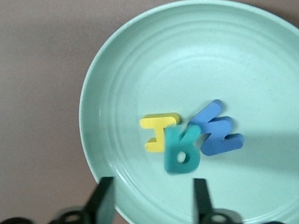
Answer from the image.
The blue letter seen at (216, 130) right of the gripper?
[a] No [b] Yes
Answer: [b]
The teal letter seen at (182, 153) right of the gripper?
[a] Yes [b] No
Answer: [a]
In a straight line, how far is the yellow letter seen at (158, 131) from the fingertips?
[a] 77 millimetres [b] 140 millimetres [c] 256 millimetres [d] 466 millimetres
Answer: [a]
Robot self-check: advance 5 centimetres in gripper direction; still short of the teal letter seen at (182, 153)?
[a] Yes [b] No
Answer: [a]
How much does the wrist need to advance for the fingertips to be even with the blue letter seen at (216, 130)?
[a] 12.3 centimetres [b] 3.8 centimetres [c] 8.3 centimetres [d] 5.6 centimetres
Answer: [d]
